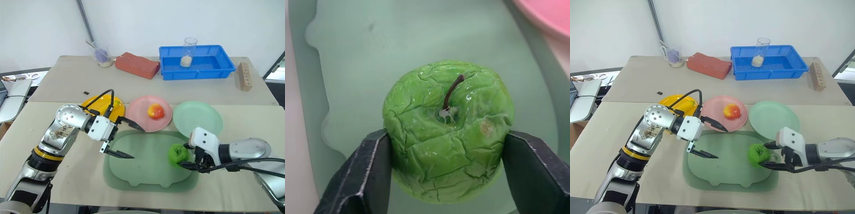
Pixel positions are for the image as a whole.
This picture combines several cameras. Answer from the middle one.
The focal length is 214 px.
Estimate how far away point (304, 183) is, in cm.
15.6
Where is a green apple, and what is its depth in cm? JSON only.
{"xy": [448, 127], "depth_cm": 8.3}
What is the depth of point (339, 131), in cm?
16.3
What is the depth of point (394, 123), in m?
0.088
